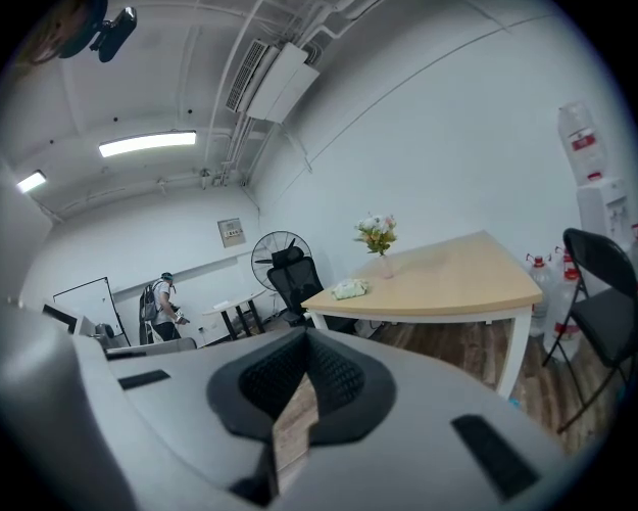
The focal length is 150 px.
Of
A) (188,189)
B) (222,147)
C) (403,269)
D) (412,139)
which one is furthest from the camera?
(188,189)

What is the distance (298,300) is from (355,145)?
1646mm

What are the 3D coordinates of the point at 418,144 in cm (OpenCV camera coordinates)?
(81.0, -89.0, 97.6)

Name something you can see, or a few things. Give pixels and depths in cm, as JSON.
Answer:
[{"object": "pack", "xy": [348, 289], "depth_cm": 71.2}]

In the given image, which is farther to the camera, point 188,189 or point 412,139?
point 188,189

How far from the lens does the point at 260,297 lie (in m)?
2.876

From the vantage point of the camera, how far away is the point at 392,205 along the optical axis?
1299mm

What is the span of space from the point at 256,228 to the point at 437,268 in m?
3.153

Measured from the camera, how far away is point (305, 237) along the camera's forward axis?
2288 mm

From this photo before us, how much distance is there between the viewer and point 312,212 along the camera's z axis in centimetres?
203.6

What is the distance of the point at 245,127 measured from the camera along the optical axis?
5.578ft

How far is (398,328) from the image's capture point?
1390 mm

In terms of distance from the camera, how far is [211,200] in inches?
100.91

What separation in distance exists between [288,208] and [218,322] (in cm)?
237.0

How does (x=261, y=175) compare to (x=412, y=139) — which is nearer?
(x=412, y=139)

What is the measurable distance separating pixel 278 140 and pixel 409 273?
2637 mm

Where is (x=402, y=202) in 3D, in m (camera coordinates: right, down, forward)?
(0.736, -0.458, 1.230)

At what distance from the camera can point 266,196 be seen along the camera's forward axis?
2.758 meters
